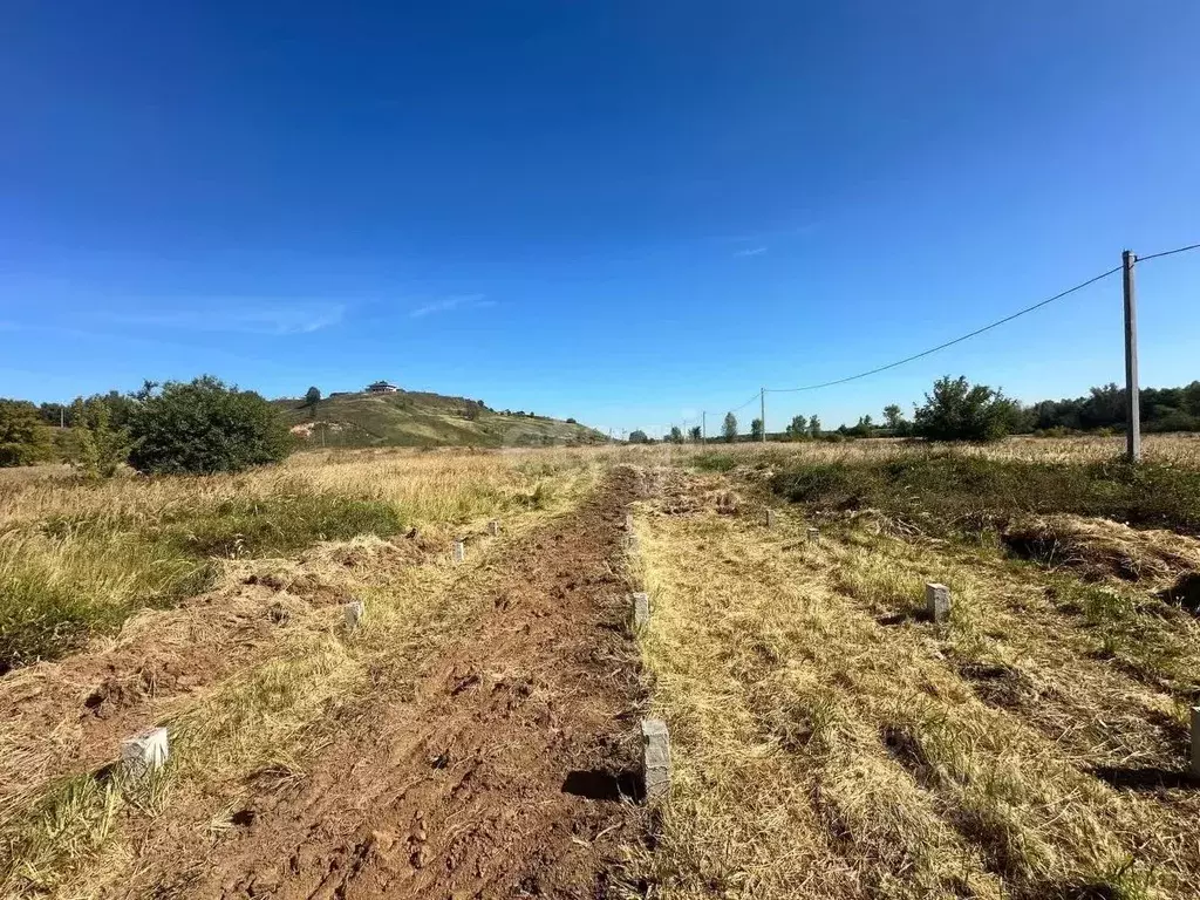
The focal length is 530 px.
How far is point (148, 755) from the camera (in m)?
3.109
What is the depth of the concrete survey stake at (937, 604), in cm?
551.2
